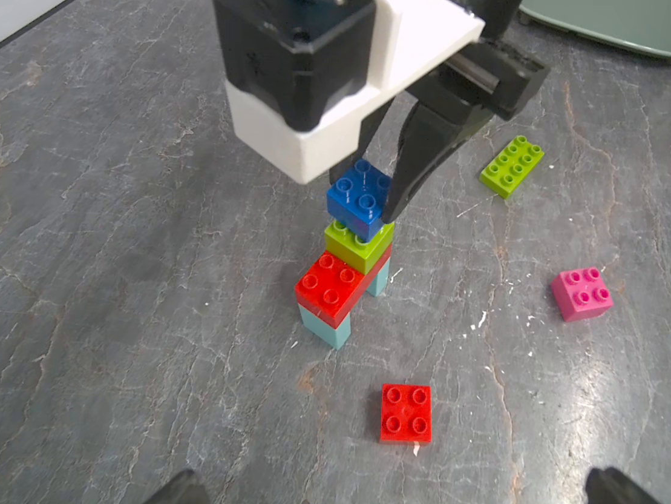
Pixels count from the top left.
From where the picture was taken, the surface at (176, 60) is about 450 mm away.
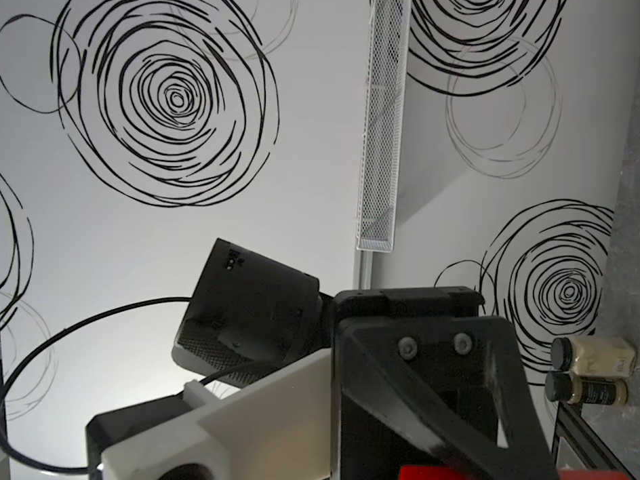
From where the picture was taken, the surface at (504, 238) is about 719 mm away.
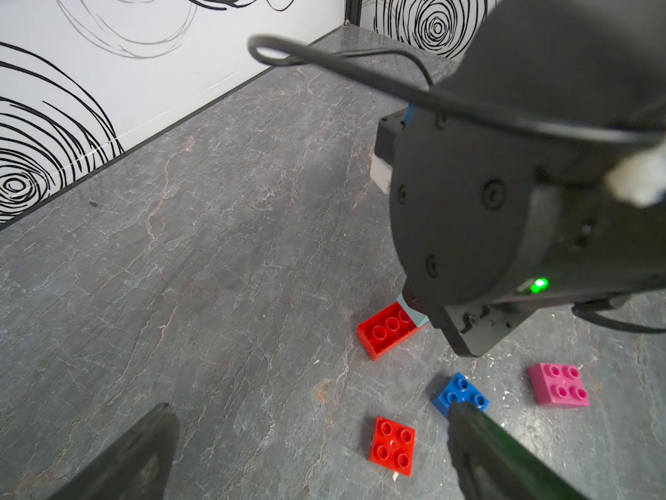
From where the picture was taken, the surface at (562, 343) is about 313 mm away.
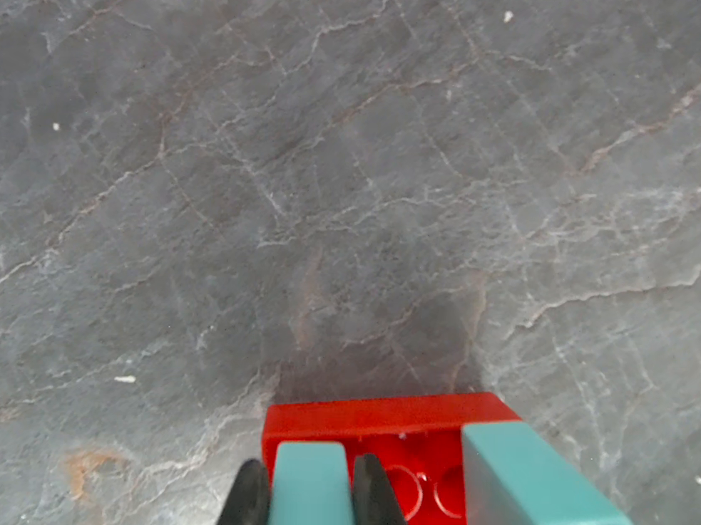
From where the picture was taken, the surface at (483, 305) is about 146 mm away.
